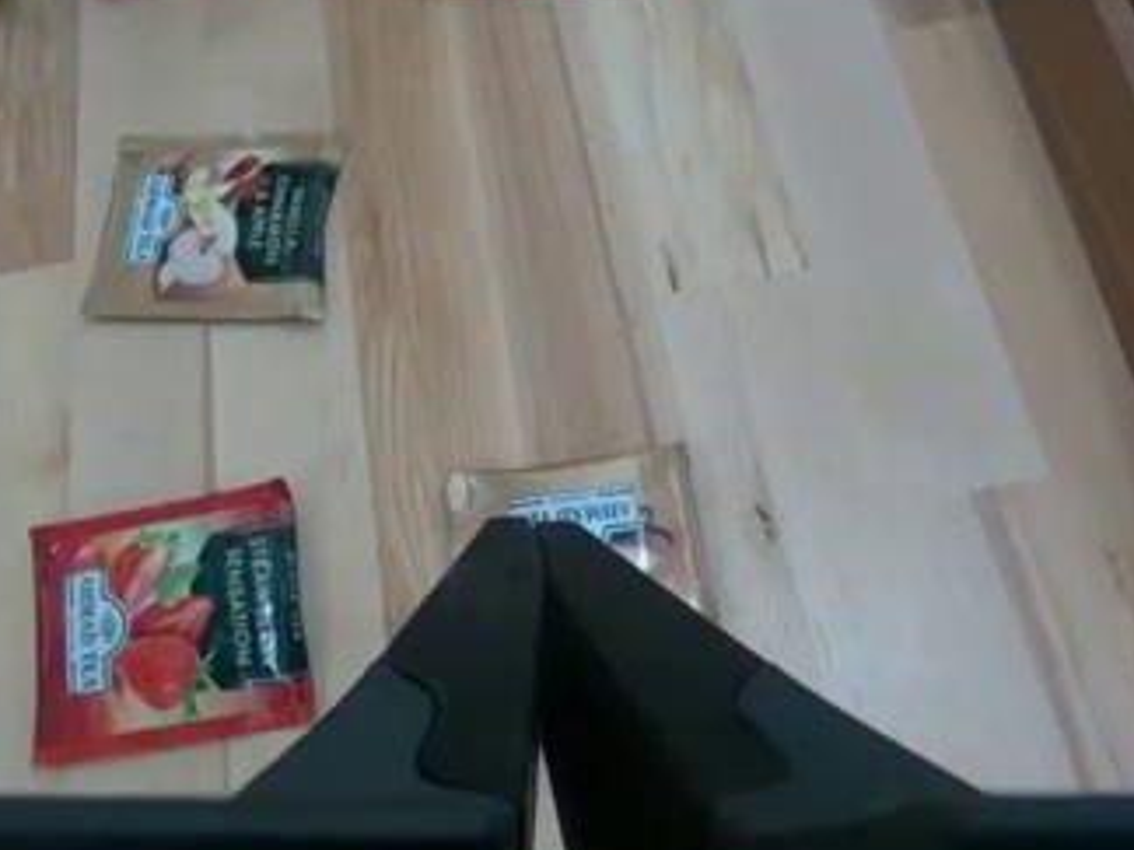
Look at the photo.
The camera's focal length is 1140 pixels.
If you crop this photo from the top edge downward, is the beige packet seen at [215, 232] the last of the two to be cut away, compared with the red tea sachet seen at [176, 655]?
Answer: No.
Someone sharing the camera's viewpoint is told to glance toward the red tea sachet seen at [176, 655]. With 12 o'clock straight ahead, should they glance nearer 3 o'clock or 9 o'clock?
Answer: 9 o'clock.
